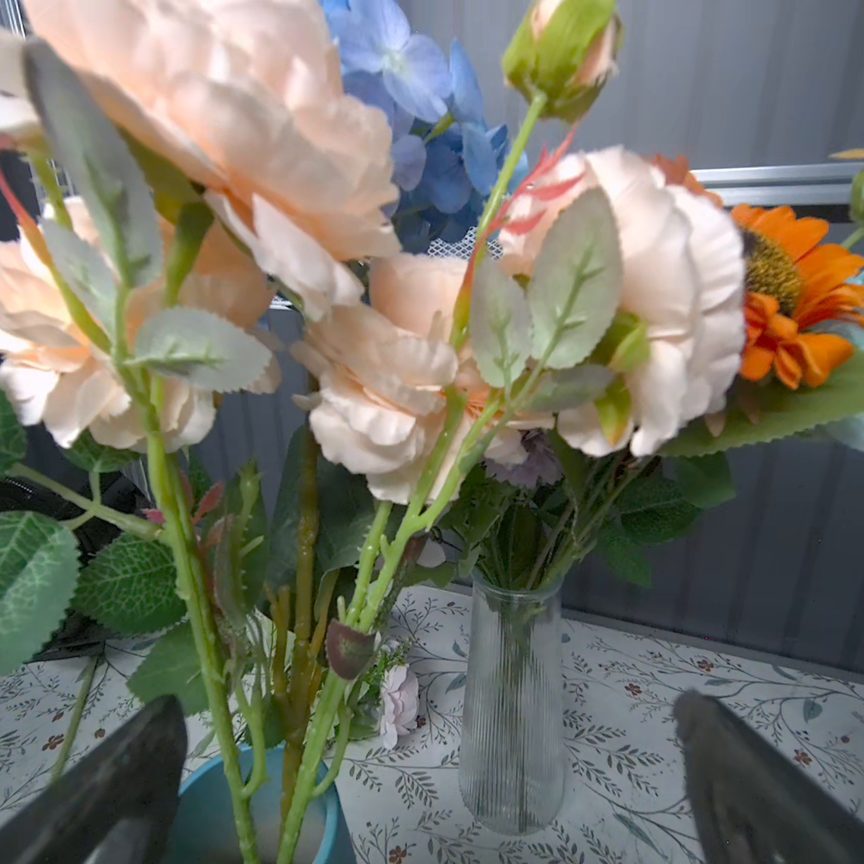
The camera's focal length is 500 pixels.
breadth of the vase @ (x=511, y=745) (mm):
75
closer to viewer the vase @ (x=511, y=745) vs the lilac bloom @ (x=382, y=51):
lilac bloom
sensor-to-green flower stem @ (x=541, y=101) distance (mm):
124
